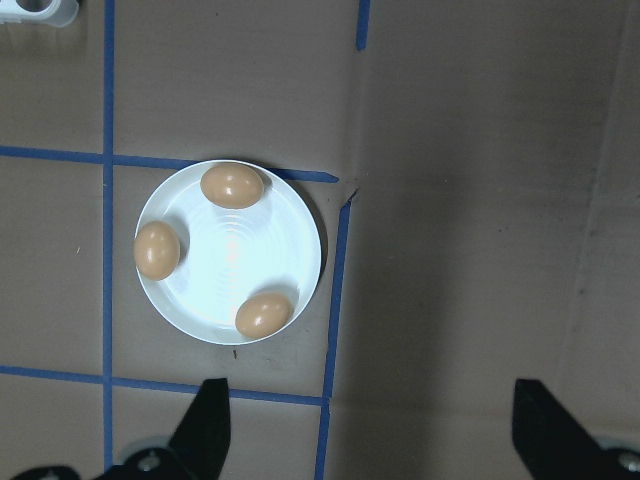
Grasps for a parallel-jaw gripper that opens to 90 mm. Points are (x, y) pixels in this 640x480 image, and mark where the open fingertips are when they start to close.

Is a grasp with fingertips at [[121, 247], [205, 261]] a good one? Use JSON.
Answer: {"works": true}

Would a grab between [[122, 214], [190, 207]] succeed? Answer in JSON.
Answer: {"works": false, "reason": "slips"}

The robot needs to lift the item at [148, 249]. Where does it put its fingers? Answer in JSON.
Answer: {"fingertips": [[155, 210], [170, 284]]}

